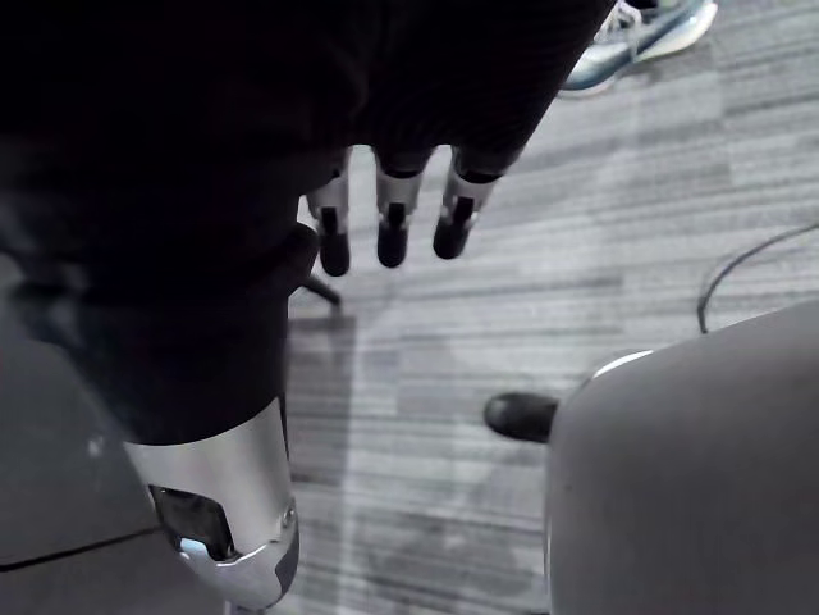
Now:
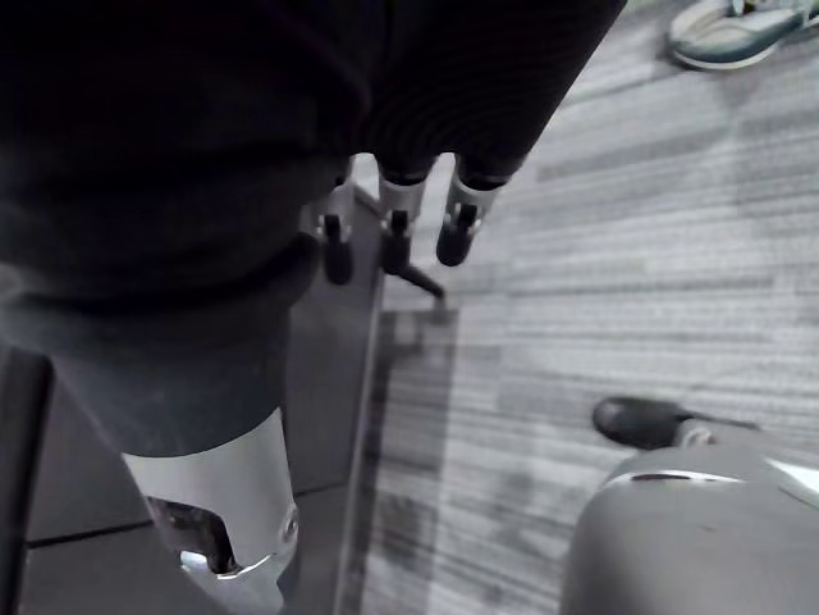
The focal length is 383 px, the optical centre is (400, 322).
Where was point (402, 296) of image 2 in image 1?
[299, 305]
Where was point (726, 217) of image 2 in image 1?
[582, 224]
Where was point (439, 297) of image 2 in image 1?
[336, 305]
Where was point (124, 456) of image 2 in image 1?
on the gripper
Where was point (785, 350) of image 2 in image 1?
[634, 339]
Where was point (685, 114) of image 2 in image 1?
[546, 135]
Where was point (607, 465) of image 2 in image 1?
[497, 458]
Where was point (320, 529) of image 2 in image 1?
hidden
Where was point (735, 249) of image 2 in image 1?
[590, 252]
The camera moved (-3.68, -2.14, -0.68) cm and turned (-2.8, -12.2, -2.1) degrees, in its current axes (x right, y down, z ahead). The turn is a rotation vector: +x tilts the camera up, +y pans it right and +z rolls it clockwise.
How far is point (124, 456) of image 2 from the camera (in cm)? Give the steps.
Match in image 1: it moves with the camera, so can't triangulate
Depth ≈ 7.3 cm
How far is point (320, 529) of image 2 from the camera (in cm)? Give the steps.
Match in image 1: hidden, so can't triangulate
Depth ≈ 47.1 cm
